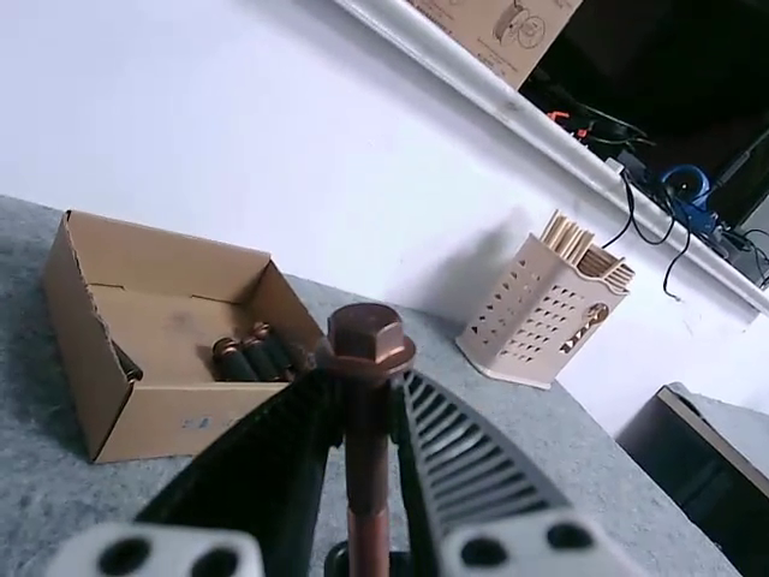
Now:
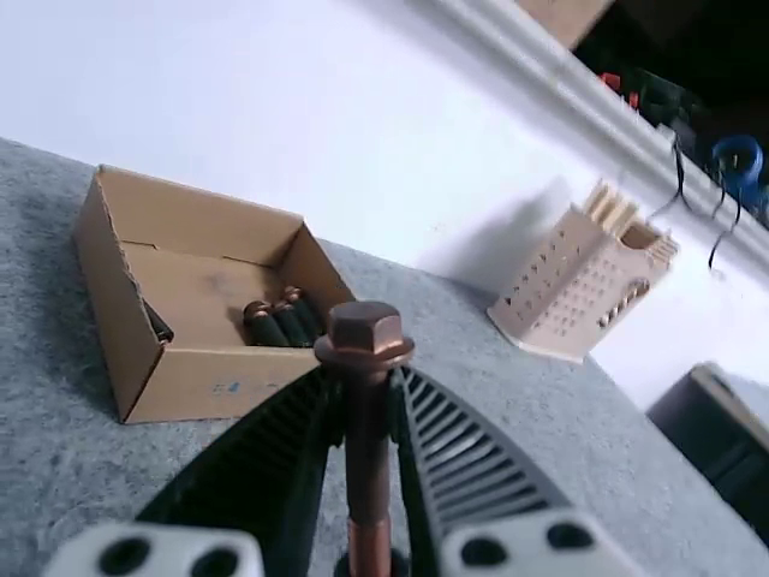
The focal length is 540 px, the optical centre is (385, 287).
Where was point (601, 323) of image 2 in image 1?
[564, 349]
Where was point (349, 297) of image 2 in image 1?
[317, 332]
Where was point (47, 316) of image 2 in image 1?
[15, 360]
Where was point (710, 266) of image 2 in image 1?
[665, 290]
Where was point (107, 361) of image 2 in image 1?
[76, 402]
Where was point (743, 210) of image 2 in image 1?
[692, 237]
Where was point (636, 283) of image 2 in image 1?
[595, 309]
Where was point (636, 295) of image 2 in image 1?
[596, 320]
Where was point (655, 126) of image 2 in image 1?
[603, 160]
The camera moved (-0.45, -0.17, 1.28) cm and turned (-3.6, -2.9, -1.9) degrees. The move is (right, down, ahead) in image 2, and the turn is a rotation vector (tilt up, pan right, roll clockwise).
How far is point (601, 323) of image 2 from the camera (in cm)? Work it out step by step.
Same point in image 1: (564, 349)
Lens distortion: small
Corrected for the turn = (564, 349) rotated by (3.6, 2.9, 1.9) degrees = (592, 322)
Disparity in x = 592 − 601 = -9 px, too small to triangulate
Depth ≈ 64.2 cm
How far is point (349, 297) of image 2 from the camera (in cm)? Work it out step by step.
Same point in image 1: (317, 332)
Lens distortion: small
Corrected for the turn = (317, 332) rotated by (3.6, 2.9, 1.9) degrees = (344, 296)
Disparity in x = 344 − 349 = -5 px, too small to triangulate
Depth ≈ 37.6 cm
